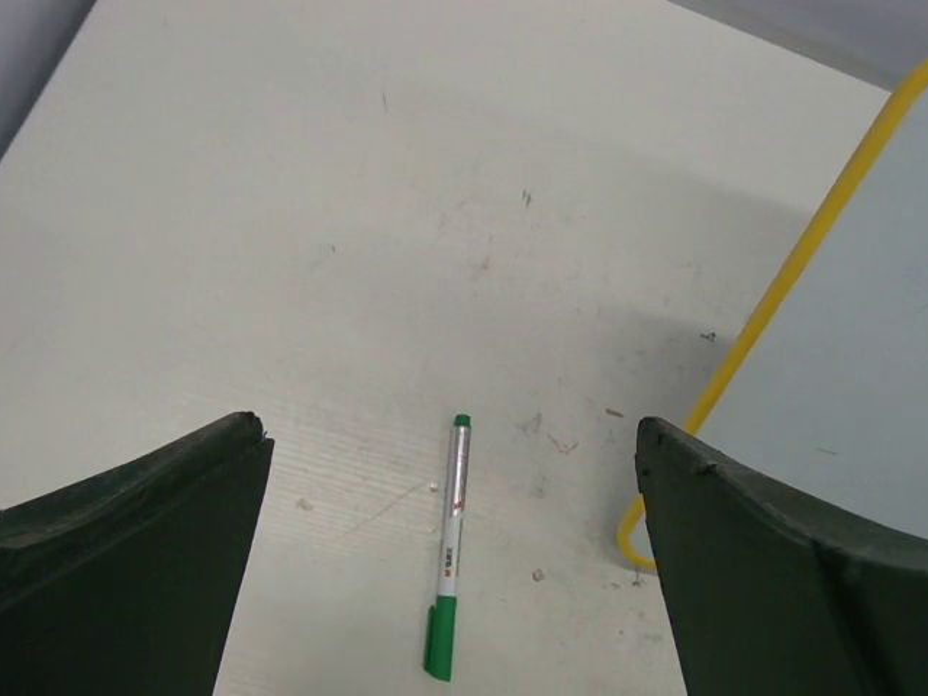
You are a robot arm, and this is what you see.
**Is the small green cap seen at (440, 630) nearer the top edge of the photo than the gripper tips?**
no

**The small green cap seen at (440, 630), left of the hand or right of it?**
left

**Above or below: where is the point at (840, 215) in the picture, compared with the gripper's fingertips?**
above

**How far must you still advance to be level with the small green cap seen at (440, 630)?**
1.6 cm

